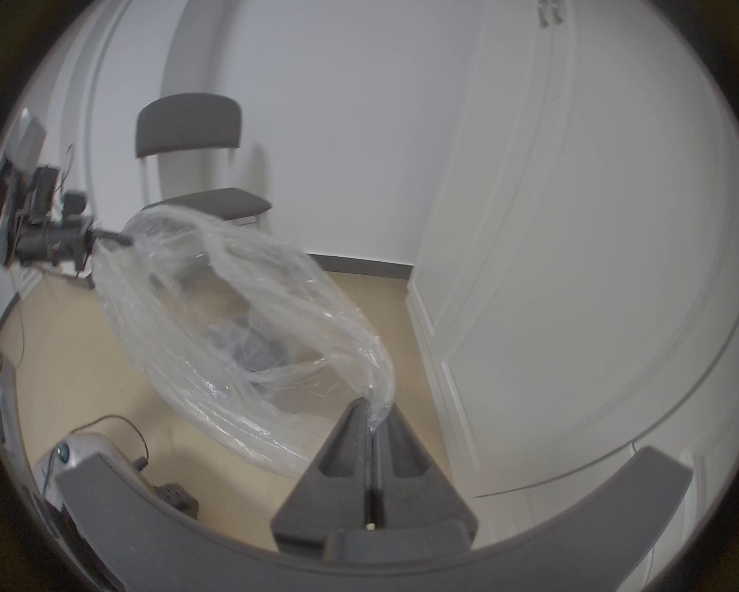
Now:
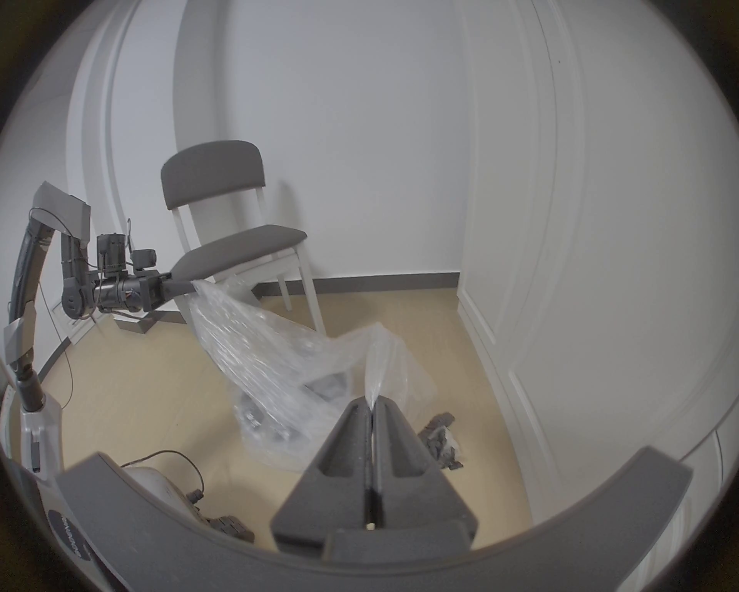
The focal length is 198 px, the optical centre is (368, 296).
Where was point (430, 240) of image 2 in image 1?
[391, 232]
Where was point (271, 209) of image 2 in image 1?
[240, 173]
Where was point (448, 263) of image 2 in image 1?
[403, 255]
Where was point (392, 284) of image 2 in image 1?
[348, 267]
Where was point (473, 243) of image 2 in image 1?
[430, 242]
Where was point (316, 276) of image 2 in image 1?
[273, 248]
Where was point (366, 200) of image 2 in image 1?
[337, 182]
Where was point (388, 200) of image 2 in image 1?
[358, 186]
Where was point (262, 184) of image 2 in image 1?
[236, 145]
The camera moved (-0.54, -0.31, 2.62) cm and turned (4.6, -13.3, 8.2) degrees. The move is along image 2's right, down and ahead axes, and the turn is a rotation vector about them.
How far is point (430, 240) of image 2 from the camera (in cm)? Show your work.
Match in image 1: (391, 232)
Lens distortion: small
Corrected for the turn = (391, 232) rotated by (-4.6, 13.3, -8.2) degrees = (430, 240)
Shift in x = 430 - 430 = 0 px, too small to triangulate
Estimated depth ≈ 90.8 cm
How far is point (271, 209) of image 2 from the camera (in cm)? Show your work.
Match in image 1: (240, 173)
Lens distortion: too large to triangulate
Estimated depth ≈ 85.7 cm
